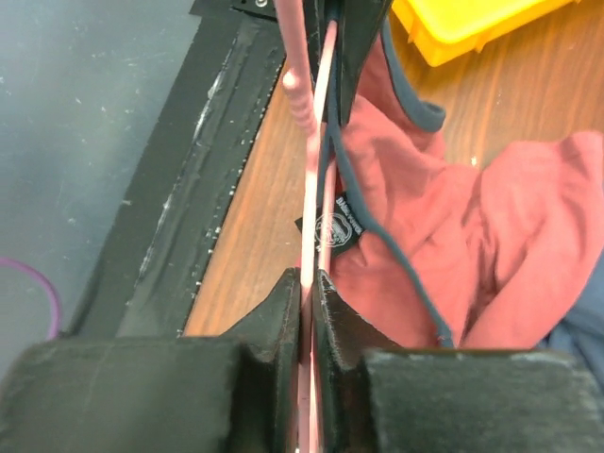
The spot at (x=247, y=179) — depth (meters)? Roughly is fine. approx. 0.39 meters
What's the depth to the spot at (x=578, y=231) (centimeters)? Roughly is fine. approx. 29 centimeters
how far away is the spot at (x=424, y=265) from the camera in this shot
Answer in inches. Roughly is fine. approx. 12 inches
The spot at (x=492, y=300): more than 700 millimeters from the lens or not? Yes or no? no
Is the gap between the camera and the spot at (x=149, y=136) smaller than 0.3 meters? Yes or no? no
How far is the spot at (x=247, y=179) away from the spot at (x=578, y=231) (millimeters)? approx. 301 millimeters
